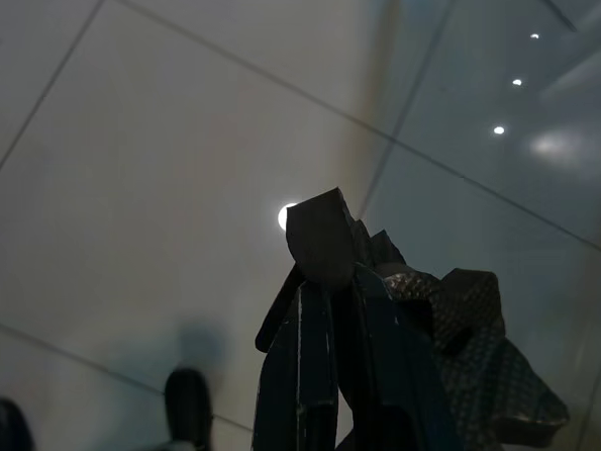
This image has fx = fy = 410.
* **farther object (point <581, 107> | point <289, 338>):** point <581, 107>
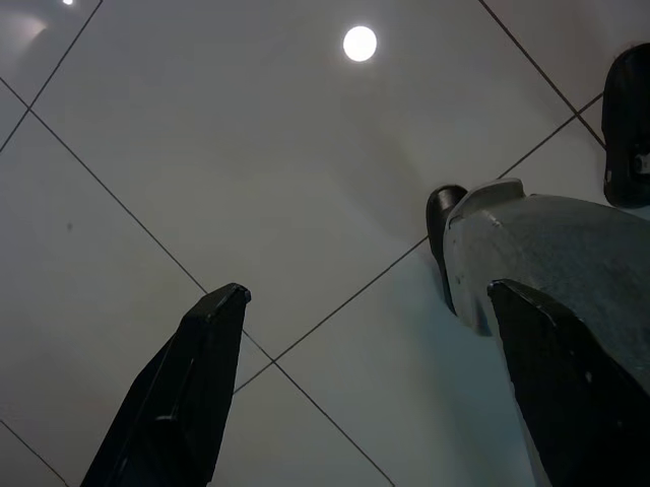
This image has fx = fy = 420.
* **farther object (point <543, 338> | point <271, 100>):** point <271, 100>
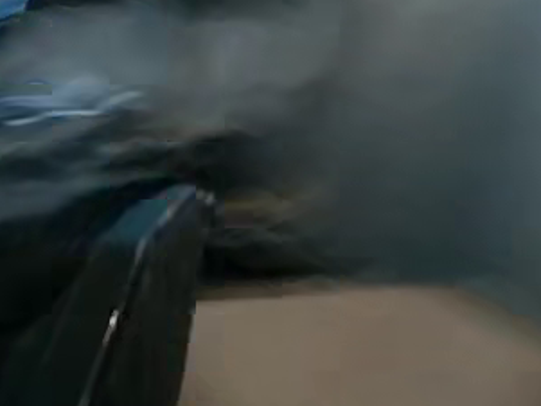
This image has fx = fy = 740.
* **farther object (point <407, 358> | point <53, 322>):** point <407, 358>
